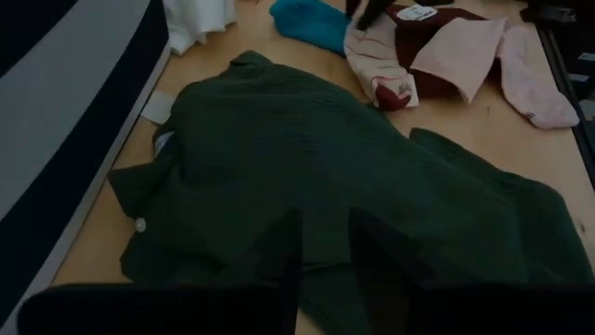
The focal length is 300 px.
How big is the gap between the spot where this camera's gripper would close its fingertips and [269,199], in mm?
126

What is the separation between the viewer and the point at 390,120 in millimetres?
337

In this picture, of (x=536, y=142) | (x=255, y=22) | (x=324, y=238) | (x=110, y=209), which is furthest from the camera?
(x=255, y=22)

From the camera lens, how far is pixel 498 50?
1.192 ft

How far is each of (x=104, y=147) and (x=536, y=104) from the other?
463mm

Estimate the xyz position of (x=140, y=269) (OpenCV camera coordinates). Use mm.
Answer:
(-122, 76, 230)

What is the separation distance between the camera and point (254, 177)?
241mm

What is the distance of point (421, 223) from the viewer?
224mm

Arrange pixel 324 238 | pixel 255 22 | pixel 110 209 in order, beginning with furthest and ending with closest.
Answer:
pixel 255 22, pixel 110 209, pixel 324 238

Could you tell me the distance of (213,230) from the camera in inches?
8.61

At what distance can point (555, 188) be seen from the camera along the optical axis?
30.3 centimetres

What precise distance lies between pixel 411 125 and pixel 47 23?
31.5 centimetres

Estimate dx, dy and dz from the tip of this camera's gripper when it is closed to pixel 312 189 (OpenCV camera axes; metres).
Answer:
(0.000, -0.005, 0.122)

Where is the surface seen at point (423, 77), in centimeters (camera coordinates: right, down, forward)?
(14.7, -11.0, 35.5)

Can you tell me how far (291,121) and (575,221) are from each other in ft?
0.946

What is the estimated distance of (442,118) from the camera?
13.49 inches

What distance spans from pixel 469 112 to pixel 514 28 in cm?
14.0

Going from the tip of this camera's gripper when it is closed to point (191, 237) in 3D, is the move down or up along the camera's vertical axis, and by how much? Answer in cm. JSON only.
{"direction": "down", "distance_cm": 3.0}

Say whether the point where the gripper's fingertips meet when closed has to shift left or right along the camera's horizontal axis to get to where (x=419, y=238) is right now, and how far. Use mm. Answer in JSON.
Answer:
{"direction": "right", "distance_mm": 77}

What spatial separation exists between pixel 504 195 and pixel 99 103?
364 mm

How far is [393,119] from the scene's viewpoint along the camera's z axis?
33.8 centimetres

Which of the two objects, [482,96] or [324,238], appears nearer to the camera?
[324,238]

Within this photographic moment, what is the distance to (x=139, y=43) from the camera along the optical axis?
0.277 m

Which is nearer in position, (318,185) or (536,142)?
(318,185)

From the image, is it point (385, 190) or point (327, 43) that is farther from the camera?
point (327, 43)

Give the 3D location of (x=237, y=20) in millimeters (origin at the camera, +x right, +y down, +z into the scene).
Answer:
(-86, -208, 415)

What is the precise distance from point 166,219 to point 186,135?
0.222ft
